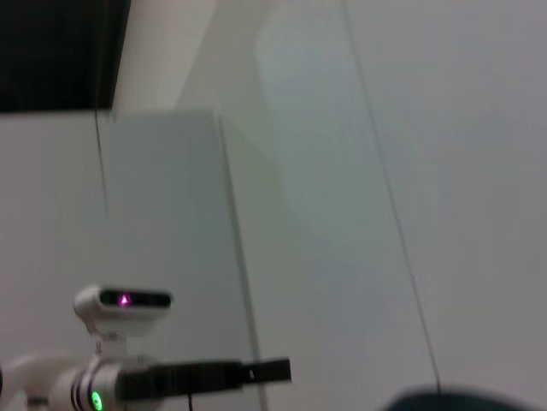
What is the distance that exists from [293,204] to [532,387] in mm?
630

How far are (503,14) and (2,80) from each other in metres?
4.258

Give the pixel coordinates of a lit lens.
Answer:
[124,301]

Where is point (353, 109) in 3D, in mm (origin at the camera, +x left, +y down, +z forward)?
(-131, -173, 913)

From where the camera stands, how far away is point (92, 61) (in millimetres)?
3648

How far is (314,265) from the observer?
3.583 feet

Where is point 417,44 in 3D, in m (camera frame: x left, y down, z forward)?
(-0.201, -0.238, 0.759)

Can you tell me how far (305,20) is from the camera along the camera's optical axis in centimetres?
104.1

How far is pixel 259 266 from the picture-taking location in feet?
4.671

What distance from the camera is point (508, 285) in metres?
0.654

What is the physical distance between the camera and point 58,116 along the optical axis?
1.578 m

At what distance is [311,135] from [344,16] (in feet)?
0.787

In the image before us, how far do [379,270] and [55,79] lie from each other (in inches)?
155.37

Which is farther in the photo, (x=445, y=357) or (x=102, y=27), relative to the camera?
(x=102, y=27)

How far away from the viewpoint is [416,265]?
79.9 cm

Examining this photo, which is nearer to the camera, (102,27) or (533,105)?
(533,105)

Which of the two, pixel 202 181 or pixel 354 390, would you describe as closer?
pixel 354 390

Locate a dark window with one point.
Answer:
[60, 51]

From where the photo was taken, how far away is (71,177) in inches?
60.18
